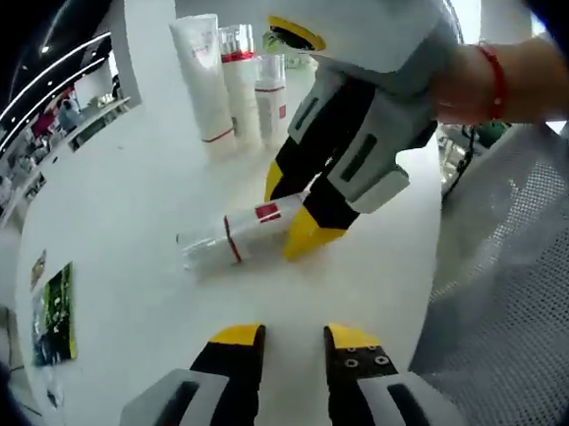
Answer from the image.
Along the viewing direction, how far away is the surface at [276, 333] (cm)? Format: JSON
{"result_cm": 11.9}
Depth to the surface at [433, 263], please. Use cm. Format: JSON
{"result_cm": 12.2}
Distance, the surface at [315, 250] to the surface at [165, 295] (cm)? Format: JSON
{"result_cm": 13.9}
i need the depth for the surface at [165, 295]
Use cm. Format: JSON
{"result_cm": 15.4}
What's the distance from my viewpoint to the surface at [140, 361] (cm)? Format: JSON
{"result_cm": 11.3}
